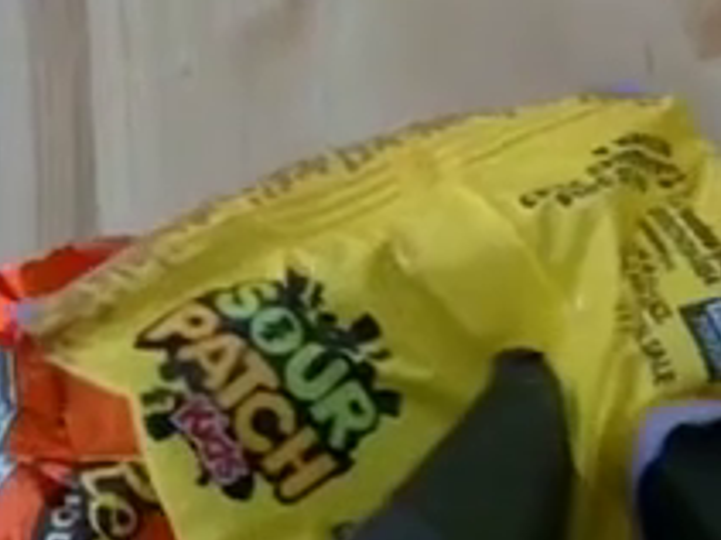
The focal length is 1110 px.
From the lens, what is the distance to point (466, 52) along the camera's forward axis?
0.152 m

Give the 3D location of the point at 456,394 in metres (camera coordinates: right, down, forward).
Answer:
(0.009, 0.011, 0.101)

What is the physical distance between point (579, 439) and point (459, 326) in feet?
0.053

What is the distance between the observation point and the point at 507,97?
14.7cm

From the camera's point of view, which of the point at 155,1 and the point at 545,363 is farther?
the point at 155,1

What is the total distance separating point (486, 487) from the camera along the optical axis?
77 millimetres

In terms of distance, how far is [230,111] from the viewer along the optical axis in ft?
0.533

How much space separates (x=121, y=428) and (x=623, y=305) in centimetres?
6.3

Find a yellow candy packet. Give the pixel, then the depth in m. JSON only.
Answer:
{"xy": [452, 312], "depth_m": 0.103}

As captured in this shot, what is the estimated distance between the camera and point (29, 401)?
13.7 cm

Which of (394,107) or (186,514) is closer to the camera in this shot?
(186,514)

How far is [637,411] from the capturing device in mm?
92

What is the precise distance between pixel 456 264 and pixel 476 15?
6.2cm

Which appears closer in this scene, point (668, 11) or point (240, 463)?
point (240, 463)

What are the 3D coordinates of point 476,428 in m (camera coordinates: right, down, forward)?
(0.009, 0.013, 0.088)

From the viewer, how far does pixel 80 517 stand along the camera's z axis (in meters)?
0.128

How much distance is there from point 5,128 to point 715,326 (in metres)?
0.122

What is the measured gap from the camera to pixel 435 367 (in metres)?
0.102
